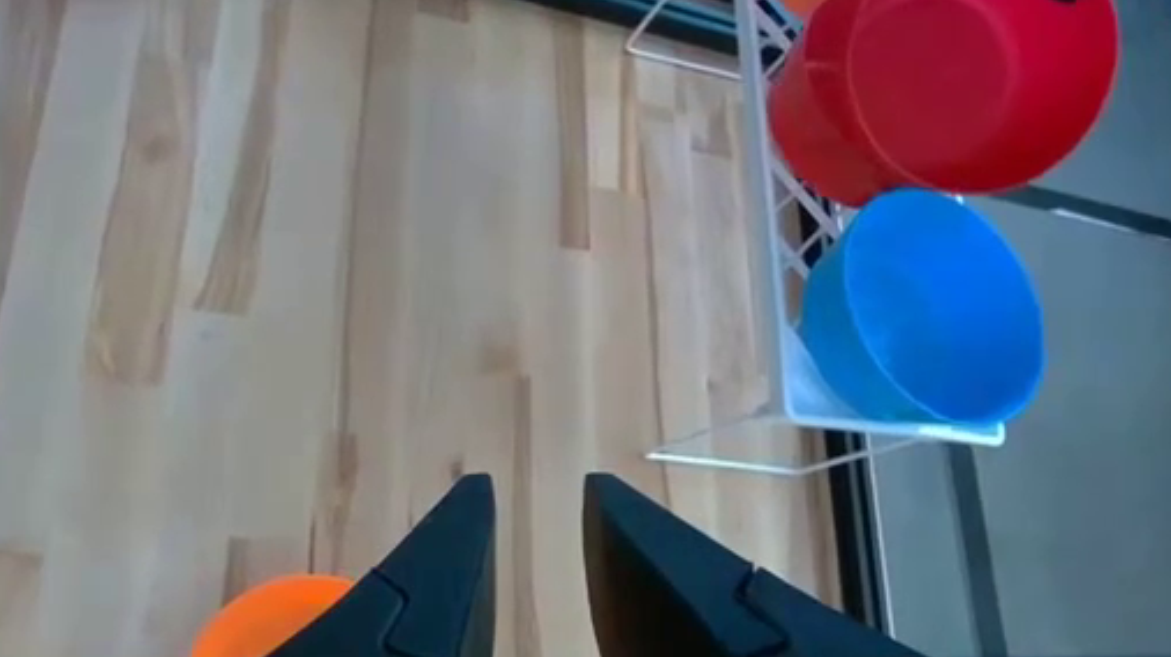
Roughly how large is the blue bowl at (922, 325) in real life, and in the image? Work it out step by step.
True size ≈ 12.0 cm
Edge pixels: (803, 299), (1041, 312)
Apparent size = √((1041 - 803)² + (312 - 299)²) = 238 px
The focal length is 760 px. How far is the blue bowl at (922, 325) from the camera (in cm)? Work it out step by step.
Distance from the camera = focal length × true size / apparent size = 760 × 12.0 / 238 = 38.3 cm
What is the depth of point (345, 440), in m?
0.44
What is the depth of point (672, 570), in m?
0.07
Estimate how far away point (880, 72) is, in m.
0.37
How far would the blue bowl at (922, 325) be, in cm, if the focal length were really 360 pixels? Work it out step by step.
Distance from the camera = focal length × true size / apparent size = 360 × 12.0 / 238 = 18.2 cm
